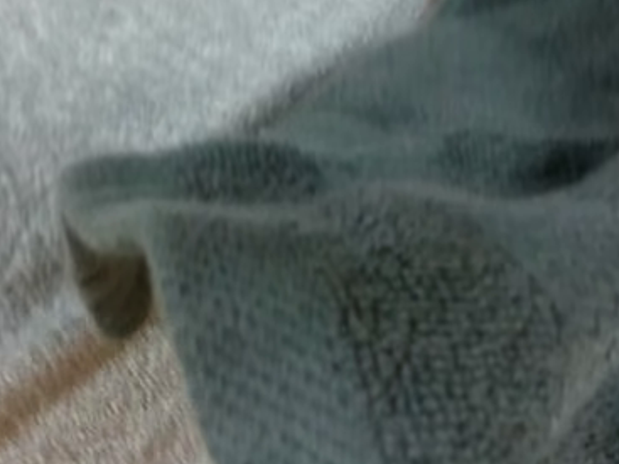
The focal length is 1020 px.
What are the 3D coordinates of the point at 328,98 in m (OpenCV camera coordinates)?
(0.006, -0.043, 0.335)

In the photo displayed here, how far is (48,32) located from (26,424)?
0.422 ft

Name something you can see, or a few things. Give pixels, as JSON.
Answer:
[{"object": "towel", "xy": [451, 324]}]

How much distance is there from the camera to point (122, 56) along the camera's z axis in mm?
346

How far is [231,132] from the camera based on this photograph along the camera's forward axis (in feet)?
1.153

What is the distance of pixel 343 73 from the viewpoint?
35.0 cm

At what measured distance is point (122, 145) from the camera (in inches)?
13.64

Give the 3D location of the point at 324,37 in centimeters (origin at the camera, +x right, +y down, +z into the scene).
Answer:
(0.5, -6.6, 35.6)

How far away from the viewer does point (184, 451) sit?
352 mm

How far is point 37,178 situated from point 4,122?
0.80 inches

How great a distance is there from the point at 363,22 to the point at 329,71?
0.021 metres

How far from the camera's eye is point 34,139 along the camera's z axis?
1.123 feet

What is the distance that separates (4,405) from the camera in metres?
0.342

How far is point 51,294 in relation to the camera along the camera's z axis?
34.4 centimetres

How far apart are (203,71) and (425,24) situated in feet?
0.253
